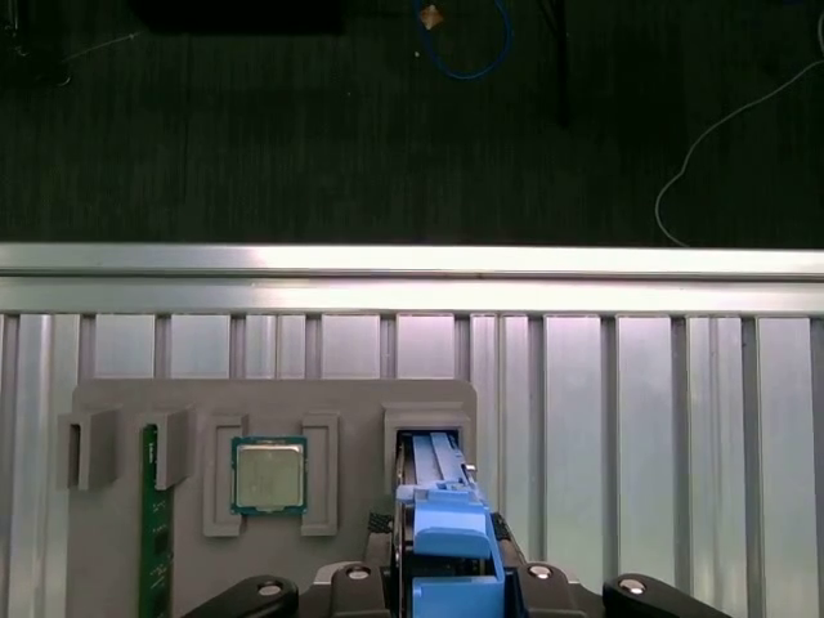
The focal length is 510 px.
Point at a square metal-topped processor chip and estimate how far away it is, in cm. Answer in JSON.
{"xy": [268, 475], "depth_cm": 24.4}
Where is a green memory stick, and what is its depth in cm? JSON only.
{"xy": [156, 516], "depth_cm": 24.0}
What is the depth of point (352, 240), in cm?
108.2
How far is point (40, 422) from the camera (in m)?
0.261
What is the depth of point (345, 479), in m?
0.256
